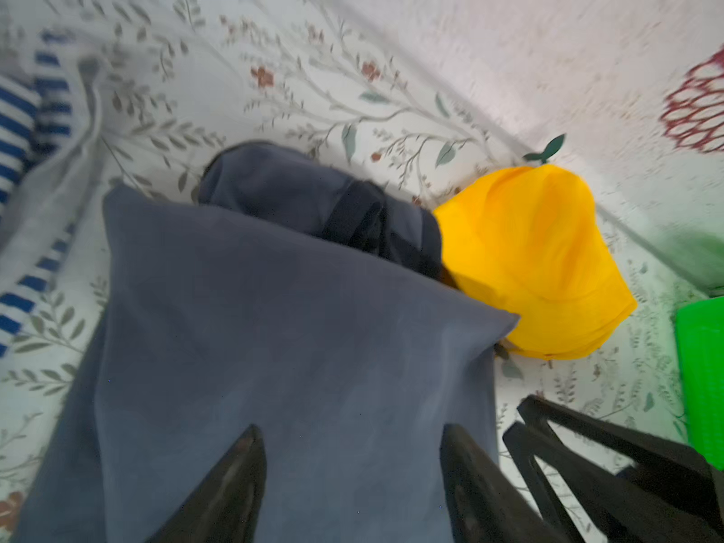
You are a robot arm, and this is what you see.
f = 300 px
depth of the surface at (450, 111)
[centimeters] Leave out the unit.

27.9

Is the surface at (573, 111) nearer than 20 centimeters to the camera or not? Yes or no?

no

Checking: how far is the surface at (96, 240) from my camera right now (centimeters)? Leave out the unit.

15.2

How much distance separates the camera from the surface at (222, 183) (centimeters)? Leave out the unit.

15.9

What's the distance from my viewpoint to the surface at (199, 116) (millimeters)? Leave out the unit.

183

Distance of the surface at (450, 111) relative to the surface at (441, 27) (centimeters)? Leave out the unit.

6.4

